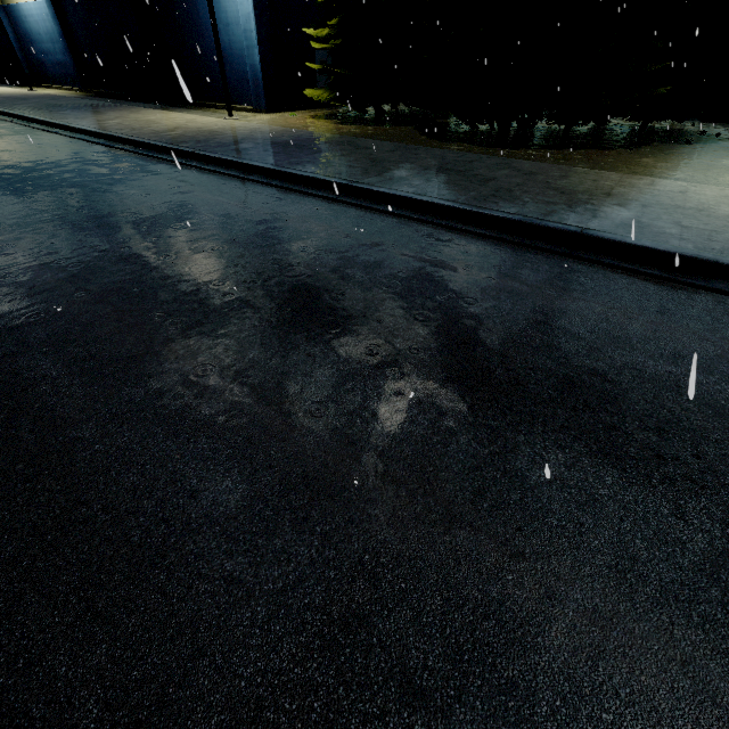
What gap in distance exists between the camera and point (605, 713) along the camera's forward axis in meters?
1.76

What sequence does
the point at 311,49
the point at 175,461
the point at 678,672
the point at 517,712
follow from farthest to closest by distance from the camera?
the point at 311,49 → the point at 175,461 → the point at 678,672 → the point at 517,712

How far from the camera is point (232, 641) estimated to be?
1951mm

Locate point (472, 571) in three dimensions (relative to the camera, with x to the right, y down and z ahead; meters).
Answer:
(0.66, 1.27, 2.24)

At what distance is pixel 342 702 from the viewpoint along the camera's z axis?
1774 millimetres

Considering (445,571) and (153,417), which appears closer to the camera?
(445,571)

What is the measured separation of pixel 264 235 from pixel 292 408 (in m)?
4.30

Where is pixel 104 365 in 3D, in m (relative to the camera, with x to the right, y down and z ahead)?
(-2.62, 0.01, 3.68)

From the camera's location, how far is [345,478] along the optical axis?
2719 mm

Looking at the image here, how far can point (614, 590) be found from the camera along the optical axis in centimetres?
217

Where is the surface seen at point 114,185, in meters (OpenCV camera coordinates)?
(-6.01, -4.31, 8.76)

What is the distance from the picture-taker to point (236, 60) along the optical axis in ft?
63.3

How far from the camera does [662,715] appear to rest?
175 centimetres

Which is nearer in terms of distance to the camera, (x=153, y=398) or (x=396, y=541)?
(x=396, y=541)

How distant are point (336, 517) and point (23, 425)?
9.15ft

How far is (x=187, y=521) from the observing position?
246 centimetres

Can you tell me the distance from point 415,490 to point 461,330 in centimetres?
219

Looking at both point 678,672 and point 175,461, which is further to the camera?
point 175,461

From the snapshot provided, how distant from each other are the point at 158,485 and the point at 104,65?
3633cm

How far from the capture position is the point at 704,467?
9.33 ft

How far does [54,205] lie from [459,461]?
31.0 ft

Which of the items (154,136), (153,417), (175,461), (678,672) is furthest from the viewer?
(154,136)

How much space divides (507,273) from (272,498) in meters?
4.56
